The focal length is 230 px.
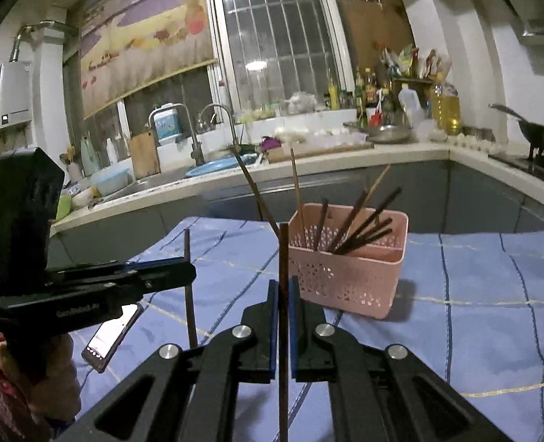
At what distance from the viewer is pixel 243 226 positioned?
1.971ft

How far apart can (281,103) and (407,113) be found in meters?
0.66

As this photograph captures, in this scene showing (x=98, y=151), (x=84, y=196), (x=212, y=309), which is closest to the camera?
(x=212, y=309)

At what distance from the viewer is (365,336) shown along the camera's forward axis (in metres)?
0.26

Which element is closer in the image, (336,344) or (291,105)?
(336,344)

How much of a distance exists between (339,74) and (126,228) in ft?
4.42

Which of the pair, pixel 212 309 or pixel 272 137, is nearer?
pixel 212 309

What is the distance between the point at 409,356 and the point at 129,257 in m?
1.08

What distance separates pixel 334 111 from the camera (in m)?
1.12

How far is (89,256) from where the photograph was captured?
0.89 metres

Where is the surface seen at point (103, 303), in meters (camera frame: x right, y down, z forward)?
(-0.089, 0.042, 0.094)

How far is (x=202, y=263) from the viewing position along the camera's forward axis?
475 mm

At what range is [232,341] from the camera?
73 mm

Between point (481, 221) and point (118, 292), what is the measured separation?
909mm

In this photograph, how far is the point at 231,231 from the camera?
0.58 meters

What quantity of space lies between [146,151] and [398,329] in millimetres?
1427

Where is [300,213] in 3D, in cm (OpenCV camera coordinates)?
(4.3, -1.1, 35.5)

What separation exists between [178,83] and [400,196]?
1.33 metres

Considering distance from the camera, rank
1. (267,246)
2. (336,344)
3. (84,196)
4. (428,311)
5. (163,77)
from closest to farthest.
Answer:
(336,344) → (428,311) → (267,246) → (84,196) → (163,77)

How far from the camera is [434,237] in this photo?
0.41 metres

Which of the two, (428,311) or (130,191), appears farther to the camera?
(130,191)

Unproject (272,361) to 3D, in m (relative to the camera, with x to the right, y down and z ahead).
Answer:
(0.000, 0.047, 0.069)

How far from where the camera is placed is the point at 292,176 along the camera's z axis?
0.74 m
